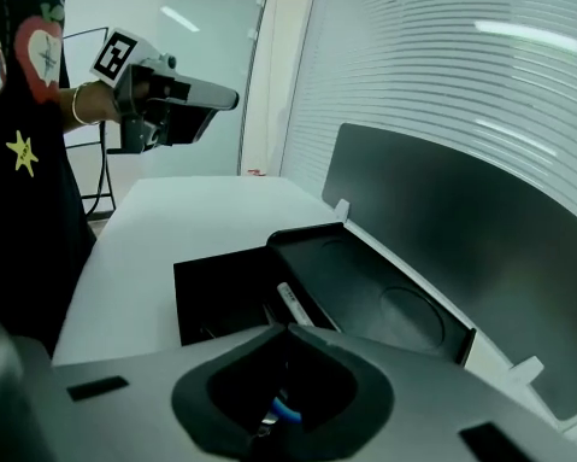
distance from camera to the spot at x=401, y=325? Answer: 15 cm
hey which is further back, the white pen or the spot at x=294, y=104
If it isn't there, say "n/a". Answer: the spot at x=294, y=104
Find the distance between the spot at x=261, y=218 and the camera. Answer: 43 cm
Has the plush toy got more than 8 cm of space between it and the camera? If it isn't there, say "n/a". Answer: n/a
